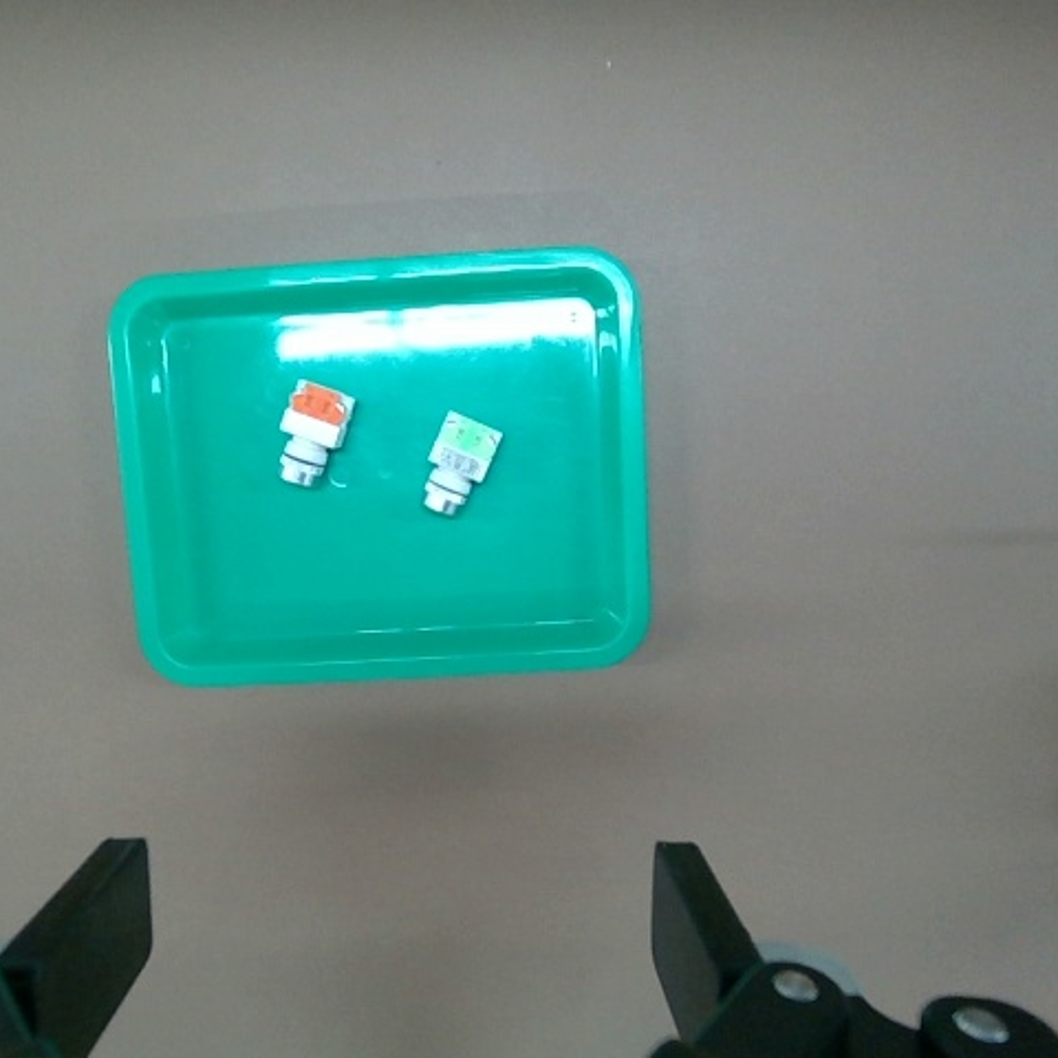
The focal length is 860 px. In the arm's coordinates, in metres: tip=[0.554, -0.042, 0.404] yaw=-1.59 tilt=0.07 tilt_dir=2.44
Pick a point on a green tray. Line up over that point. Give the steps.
Green tray: pixel (267, 583)
Where the gripper would land: (470, 545)
Error right in the image ≈ -0.138 m
Error up in the image ≈ -0.024 m
Image right, in the arm's axes = (cos(yaw), sin(yaw)) = (cos(-1.59), sin(-1.59)) = (-0.019, -1.000)
Image up, in the arm's axes = (-sin(yaw), cos(yaw)) = (1.000, -0.019)
Move = error right × image right + error up × image up = -0.138 × (-0.019, -1.000) + (-0.024) × (1.000, -0.019) = (-0.021, 0.138) m
Goal = tip + move = (0.554, -0.042) + (-0.021, 0.138) = (0.533, 0.096) m
Length of the move = √((-0.021)² + 0.138²) = 0.140 m
Lined up before the move (within 0.02 m)? 0.140 ≥ 0.02, so no
